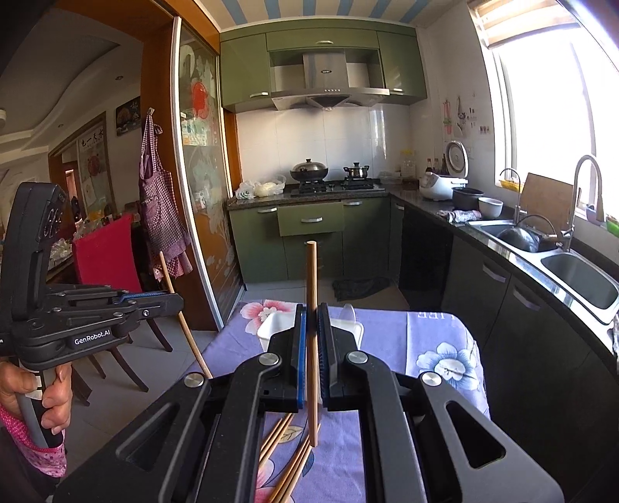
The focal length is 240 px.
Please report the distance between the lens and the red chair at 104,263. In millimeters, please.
about 857mm
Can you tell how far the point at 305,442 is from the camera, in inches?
about 11.2in
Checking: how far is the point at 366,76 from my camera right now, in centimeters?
about 177.9cm
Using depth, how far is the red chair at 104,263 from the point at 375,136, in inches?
about 93.4in
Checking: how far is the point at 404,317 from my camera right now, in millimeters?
about 543mm
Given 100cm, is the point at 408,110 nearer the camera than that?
no
